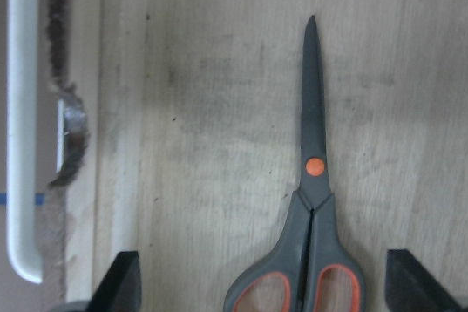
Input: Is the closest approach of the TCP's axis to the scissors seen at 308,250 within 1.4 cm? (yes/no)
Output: no
